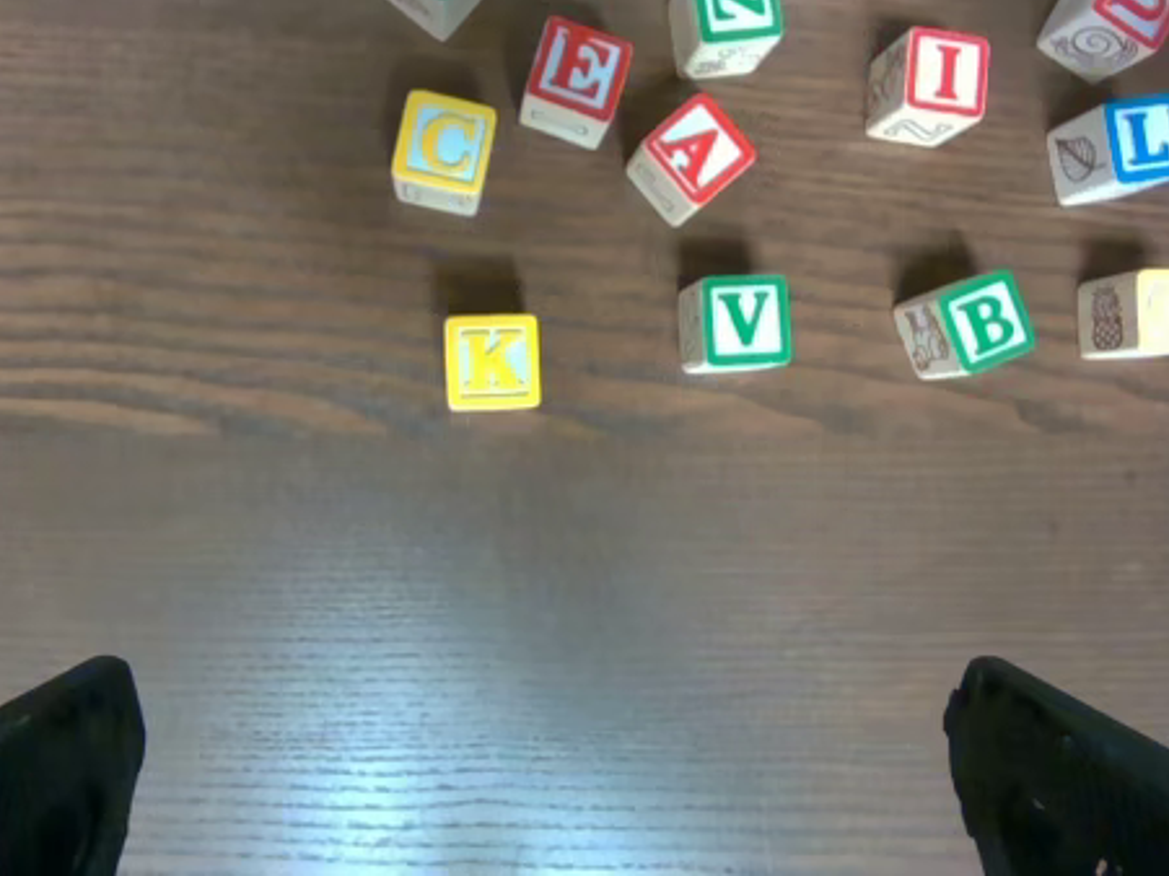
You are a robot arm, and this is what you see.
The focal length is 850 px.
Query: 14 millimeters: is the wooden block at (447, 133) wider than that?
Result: yes
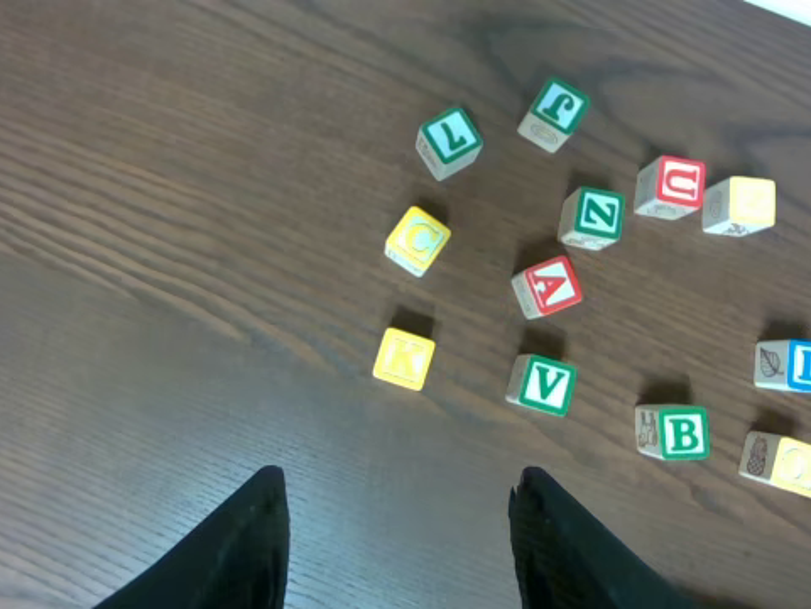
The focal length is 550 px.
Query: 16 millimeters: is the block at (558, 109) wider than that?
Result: yes
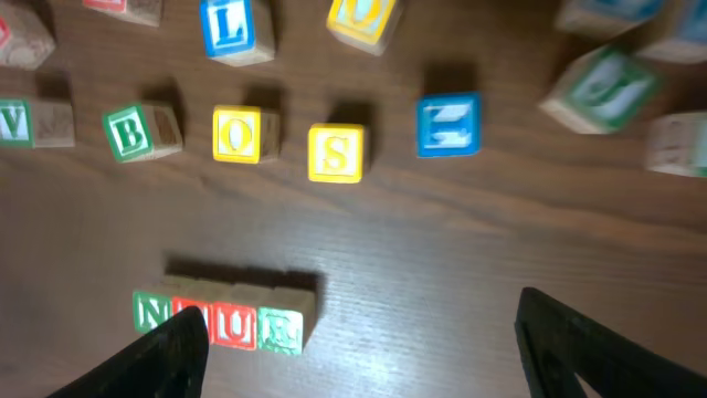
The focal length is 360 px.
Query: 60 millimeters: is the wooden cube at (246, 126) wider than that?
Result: no
